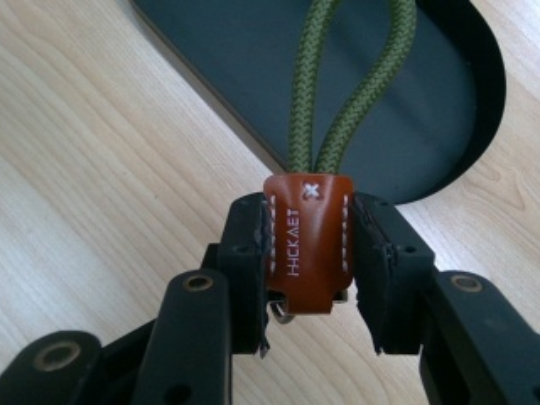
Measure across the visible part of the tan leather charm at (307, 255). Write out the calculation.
Actual size ≈ 3.6 cm
Edges: (307, 174), (307, 313)
Size in the image = 313 − 174 = 139 px
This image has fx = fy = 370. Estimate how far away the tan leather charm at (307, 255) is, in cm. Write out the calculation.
Distance from the camera = focal length × actual size ÷ size in the image = 370 × 3.6 ÷ 139 = 9.6 cm
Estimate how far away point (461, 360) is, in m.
0.057
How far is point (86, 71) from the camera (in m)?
0.249
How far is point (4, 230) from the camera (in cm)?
23.8
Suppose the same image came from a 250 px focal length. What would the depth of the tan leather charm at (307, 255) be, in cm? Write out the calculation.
Distance from the camera = focal length × actual size ÷ size in the image = 250 × 3.6 ÷ 139 = 6.5 cm
